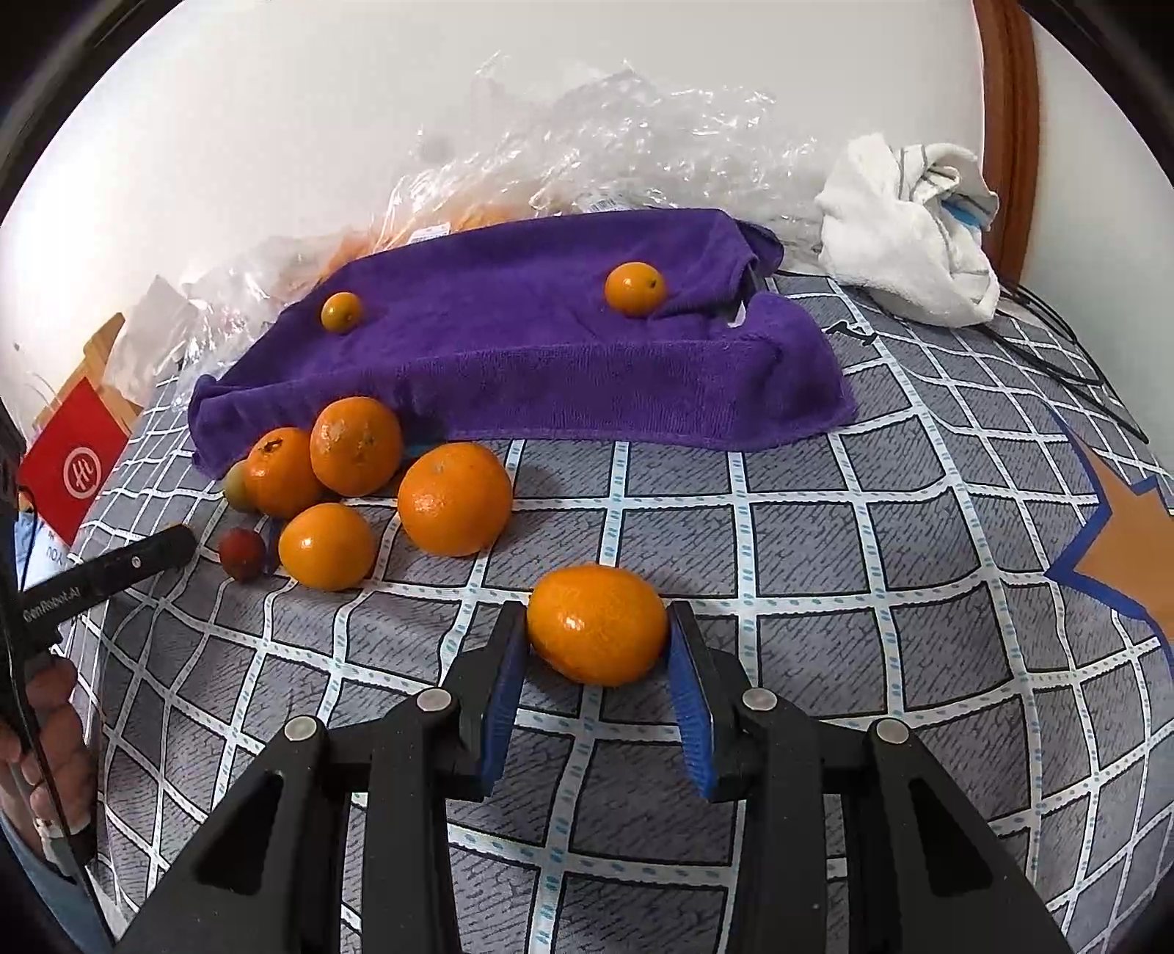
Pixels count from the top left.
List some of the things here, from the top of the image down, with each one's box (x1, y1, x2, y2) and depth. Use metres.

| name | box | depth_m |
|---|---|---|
| clear plastic bag | [177, 59, 826, 401] | 0.321 |
| white cloth | [816, 134, 999, 327] | 0.179 |
| purple towel | [189, 210, 855, 476] | 0.242 |
| green fruit | [222, 461, 256, 513] | 0.170 |
| small red fruit | [219, 528, 266, 581] | 0.146 |

